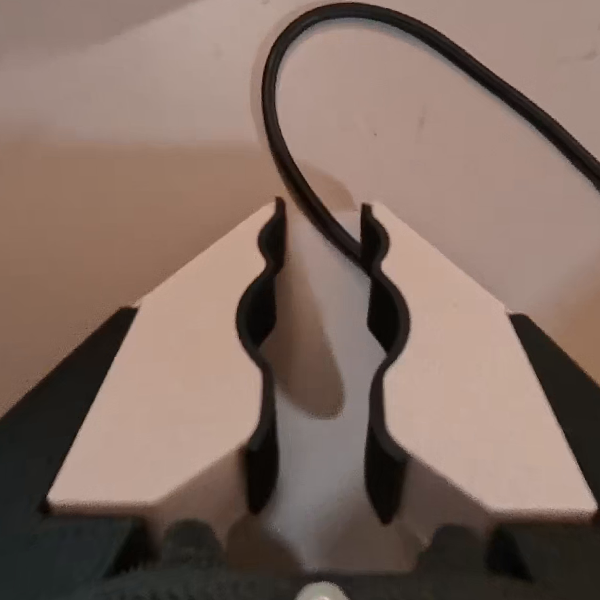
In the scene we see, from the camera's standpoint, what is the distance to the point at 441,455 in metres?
0.070

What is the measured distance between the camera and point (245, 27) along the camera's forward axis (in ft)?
0.527

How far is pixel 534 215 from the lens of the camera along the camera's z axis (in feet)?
0.527

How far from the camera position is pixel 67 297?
15.1cm

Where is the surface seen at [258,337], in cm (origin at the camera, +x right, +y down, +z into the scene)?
(-0.8, 0.6, 10.6)

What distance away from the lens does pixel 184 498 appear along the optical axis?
0.068 metres

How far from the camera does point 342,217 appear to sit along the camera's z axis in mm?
157

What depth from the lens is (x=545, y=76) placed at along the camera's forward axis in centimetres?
16.5

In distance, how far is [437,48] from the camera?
0.533ft

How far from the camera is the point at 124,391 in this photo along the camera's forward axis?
8.1 cm
